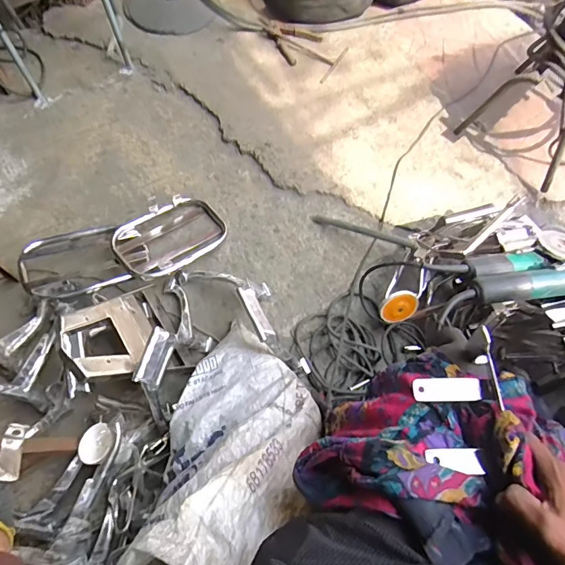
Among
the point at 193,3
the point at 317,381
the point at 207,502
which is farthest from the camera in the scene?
the point at 193,3

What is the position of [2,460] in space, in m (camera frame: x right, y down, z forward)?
(-0.350, 0.222, 0.509)

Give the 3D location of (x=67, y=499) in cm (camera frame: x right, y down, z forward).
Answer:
(-45.5, 45.9, 86.1)

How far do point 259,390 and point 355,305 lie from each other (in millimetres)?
392

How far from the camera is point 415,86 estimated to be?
1.445 metres

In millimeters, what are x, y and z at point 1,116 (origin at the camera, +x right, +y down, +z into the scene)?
(-986, -583, 1432)

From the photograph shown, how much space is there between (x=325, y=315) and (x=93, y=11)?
1.560 metres

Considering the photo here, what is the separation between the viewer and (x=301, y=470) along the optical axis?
50.9cm

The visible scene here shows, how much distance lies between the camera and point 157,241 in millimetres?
1170

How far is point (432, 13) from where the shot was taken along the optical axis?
1663mm

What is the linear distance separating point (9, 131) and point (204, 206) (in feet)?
2.593

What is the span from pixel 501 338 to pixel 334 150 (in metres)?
0.745

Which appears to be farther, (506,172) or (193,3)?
(193,3)

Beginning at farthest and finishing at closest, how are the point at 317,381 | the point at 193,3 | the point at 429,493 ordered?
the point at 193,3 > the point at 317,381 > the point at 429,493

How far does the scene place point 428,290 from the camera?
109.7cm

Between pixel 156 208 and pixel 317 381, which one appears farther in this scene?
pixel 156 208

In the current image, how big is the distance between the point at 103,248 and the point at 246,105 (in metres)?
0.676

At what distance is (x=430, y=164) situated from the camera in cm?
126.4

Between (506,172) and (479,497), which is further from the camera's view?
(506,172)

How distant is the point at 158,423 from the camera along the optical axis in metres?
0.905

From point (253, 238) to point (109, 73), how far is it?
921 mm

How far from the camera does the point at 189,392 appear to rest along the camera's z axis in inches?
33.30

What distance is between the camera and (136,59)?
151.3cm
